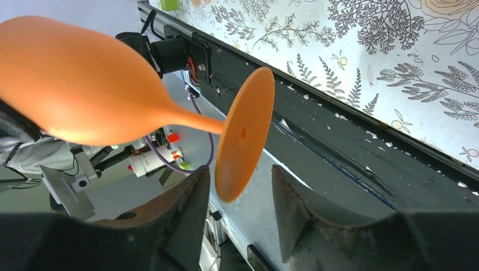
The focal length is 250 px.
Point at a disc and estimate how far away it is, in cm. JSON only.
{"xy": [239, 187], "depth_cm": 14.1}
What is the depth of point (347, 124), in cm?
24.6
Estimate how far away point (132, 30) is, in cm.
70.5
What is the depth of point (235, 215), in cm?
62.7
